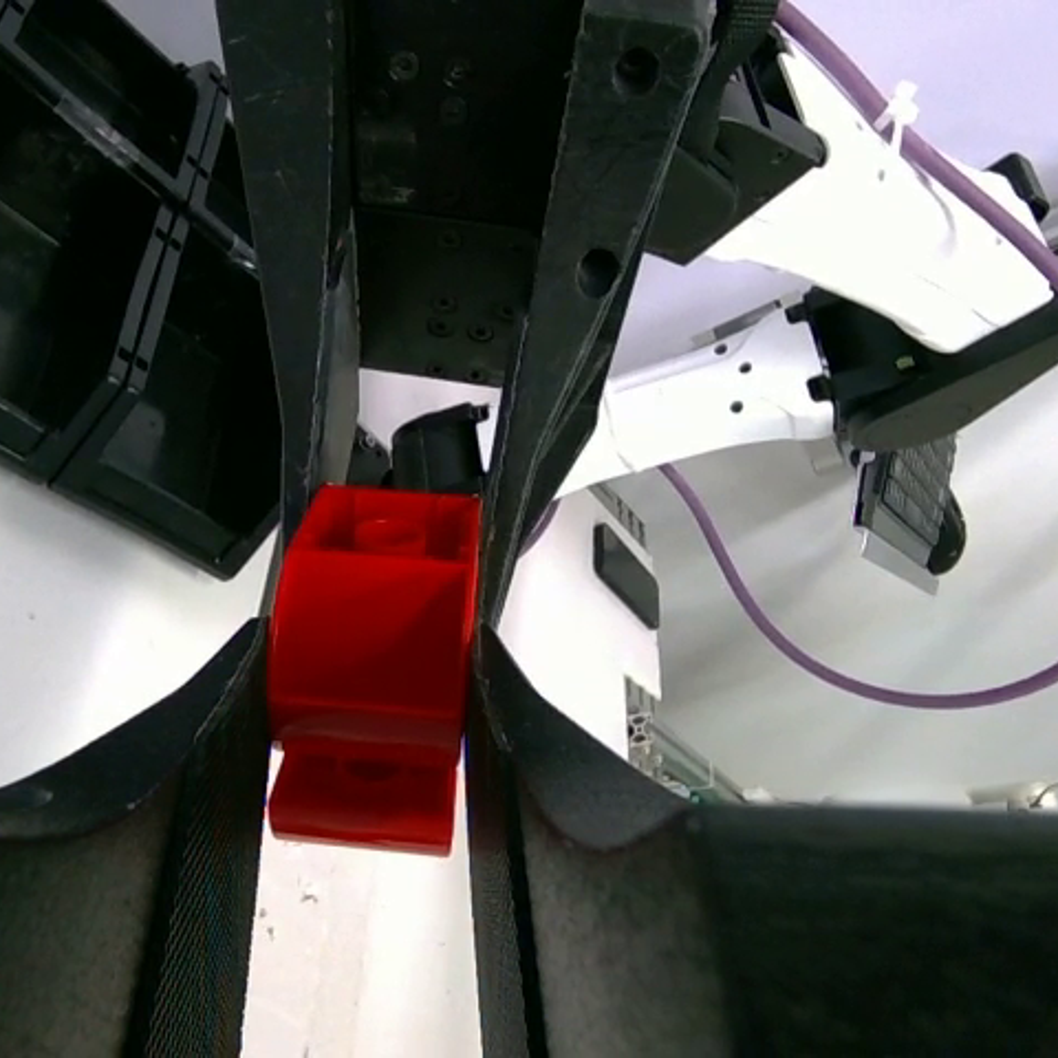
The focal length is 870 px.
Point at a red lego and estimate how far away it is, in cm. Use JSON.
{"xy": [375, 600], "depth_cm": 13.7}
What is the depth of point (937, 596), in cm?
128.9
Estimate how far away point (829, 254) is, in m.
0.333
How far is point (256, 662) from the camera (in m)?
0.126
